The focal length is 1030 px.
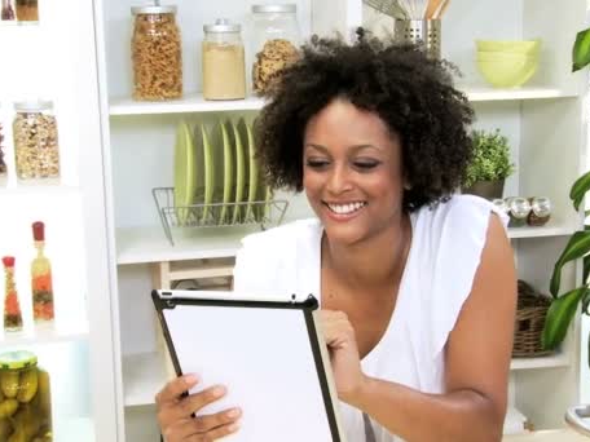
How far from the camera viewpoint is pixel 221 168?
271 cm

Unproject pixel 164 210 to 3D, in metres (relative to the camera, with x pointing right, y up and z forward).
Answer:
(-0.35, 0.03, 2.74)

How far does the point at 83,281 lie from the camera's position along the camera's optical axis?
280 cm

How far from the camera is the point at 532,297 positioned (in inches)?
114

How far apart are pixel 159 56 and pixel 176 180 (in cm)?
33

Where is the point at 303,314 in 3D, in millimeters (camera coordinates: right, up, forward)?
(10, -106, 1167)

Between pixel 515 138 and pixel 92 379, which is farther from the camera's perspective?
pixel 515 138

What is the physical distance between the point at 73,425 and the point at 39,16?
106 cm

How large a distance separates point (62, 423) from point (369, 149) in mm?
1491

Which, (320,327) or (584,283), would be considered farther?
(584,283)

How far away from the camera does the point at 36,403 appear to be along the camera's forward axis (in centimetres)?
253

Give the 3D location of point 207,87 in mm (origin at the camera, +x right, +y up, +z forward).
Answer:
(-219, 335, 2581)

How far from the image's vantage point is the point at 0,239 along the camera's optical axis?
274 centimetres

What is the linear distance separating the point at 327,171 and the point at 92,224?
97 cm

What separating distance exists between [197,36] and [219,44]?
0.82 feet

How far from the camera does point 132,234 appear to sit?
2.79 metres

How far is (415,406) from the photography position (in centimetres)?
150

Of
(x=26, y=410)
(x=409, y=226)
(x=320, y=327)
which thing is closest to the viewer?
(x=320, y=327)

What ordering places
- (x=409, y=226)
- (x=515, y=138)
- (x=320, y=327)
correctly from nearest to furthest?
(x=320, y=327) → (x=409, y=226) → (x=515, y=138)

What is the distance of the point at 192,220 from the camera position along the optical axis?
2.68 meters

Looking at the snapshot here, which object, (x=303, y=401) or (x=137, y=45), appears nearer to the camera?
(x=303, y=401)

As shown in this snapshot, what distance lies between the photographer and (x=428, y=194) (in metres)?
1.73

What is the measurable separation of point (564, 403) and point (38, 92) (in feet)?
5.51
